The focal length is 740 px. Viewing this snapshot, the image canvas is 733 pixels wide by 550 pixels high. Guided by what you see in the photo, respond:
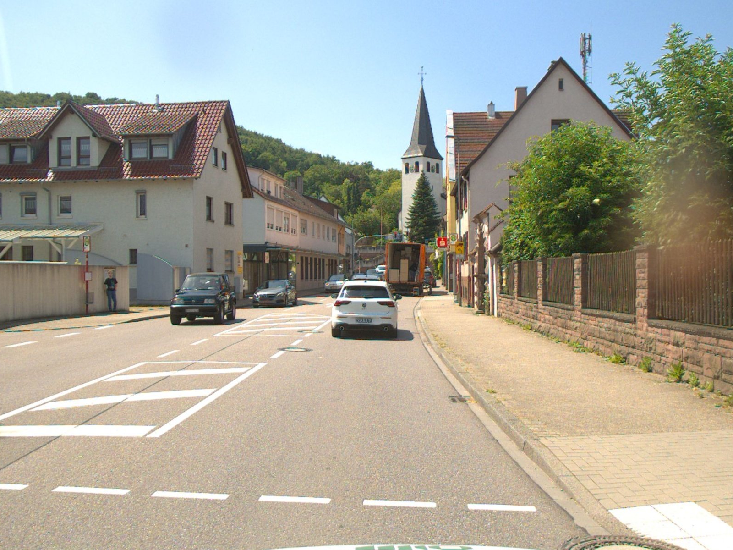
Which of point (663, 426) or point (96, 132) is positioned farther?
point (96, 132)

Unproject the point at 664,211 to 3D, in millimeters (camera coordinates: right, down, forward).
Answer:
(4661, -938, 11509)

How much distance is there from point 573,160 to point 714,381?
1047cm

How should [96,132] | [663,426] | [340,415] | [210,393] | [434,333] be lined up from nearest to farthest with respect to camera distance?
[663,426] < [340,415] < [210,393] < [434,333] < [96,132]

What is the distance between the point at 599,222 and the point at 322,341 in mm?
7426

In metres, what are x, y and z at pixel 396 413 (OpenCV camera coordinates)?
(0.34, 1.53, 8.60)

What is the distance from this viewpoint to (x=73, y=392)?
981 cm

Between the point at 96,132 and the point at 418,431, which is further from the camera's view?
the point at 96,132

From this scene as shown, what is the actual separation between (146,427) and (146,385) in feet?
9.72

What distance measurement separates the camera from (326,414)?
8.52 m

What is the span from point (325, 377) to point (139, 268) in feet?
103

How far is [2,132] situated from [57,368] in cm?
3723

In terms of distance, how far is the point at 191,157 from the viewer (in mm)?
41921

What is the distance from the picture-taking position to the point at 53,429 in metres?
7.43

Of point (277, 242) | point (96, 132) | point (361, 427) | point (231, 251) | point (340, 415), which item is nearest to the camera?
point (361, 427)

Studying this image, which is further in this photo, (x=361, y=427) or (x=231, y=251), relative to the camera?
(x=231, y=251)

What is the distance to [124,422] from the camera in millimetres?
7778

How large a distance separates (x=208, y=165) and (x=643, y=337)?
117 feet

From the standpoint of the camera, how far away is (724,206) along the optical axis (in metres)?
10.7

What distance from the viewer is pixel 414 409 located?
8747 millimetres

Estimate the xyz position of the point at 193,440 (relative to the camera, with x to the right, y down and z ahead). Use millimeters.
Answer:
(-1626, 1480, 6978)

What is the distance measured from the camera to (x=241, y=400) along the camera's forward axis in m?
9.27

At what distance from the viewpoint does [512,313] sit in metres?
23.1
